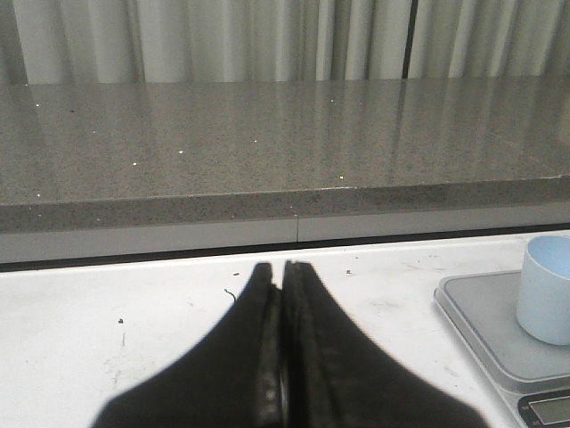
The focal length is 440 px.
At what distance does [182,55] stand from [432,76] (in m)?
0.68

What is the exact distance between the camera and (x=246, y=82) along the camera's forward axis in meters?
1.14

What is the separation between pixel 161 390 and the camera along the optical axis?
6.1cm

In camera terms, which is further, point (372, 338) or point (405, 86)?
point (405, 86)

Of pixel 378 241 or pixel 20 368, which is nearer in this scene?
pixel 20 368

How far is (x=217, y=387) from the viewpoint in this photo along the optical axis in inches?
2.46

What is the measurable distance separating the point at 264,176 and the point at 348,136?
0.22 meters

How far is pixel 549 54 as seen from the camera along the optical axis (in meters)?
1.22

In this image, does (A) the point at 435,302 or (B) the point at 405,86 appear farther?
(B) the point at 405,86

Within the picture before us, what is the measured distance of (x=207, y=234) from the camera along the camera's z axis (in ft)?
1.94

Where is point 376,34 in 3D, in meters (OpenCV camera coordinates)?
(0.237, -0.418, 1.149)

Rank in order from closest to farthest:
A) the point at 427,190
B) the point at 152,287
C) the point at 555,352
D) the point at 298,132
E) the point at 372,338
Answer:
1. the point at 555,352
2. the point at 372,338
3. the point at 152,287
4. the point at 427,190
5. the point at 298,132

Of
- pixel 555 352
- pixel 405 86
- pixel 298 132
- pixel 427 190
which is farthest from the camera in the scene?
pixel 405 86

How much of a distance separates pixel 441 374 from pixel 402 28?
0.93m

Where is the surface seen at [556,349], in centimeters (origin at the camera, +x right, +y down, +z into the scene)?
(25.2, 14.5, 40.9)

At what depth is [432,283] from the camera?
1.818ft

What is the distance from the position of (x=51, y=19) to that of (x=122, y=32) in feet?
0.51

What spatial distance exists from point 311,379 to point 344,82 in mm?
1124

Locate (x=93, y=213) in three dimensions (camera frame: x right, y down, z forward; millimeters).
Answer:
(-242, 24, 552)

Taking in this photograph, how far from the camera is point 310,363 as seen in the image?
0.07 m

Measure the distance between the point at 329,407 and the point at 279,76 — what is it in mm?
1130

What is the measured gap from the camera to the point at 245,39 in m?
1.12

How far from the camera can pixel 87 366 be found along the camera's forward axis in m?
0.44
